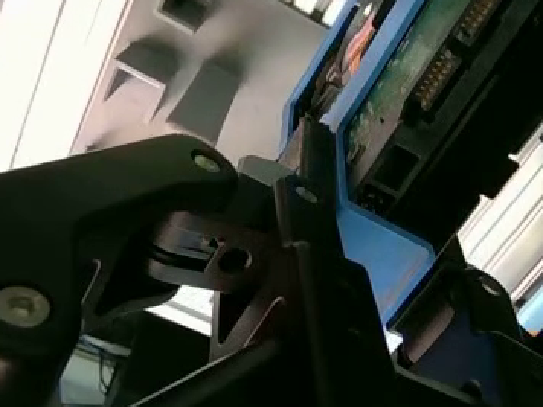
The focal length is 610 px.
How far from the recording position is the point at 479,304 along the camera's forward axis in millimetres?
122

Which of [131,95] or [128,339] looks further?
[128,339]

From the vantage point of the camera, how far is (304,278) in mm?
92

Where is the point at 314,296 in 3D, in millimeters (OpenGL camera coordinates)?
(7, -14, -89)

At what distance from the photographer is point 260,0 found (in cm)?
42.5

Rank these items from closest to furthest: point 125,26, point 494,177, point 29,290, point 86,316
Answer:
1. point 29,290
2. point 86,316
3. point 494,177
4. point 125,26

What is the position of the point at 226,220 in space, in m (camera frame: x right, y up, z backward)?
(-0.008, -0.003, -0.111)

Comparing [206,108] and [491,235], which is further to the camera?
[491,235]

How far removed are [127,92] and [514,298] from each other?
0.375m

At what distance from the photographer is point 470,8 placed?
123mm

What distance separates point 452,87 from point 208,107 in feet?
0.857

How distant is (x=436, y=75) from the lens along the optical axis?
0.129m

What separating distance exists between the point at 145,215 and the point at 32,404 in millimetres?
36

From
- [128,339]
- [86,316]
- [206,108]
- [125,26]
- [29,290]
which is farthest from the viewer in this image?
[128,339]

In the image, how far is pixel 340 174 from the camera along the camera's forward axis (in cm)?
14.5

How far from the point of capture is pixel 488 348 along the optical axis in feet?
0.334

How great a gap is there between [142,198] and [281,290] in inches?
1.04

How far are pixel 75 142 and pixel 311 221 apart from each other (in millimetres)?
415

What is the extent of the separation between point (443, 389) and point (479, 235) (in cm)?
44.1

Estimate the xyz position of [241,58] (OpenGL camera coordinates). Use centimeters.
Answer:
(-2.1, 10.5, -44.5)

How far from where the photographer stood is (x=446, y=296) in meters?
0.131

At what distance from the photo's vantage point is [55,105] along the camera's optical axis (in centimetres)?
48.2
